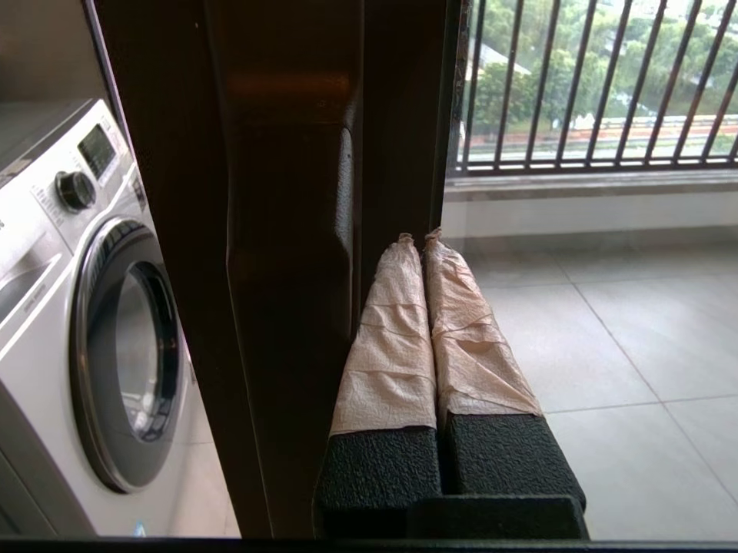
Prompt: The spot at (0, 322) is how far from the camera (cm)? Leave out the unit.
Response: 57

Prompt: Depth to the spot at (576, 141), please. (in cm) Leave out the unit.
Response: 217

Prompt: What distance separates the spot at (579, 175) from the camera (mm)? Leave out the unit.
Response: 2184

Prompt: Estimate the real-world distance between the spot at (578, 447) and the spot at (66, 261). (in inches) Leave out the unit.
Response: 53

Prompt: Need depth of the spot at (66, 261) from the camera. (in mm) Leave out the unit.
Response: 708

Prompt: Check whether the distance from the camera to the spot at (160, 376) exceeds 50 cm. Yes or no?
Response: yes

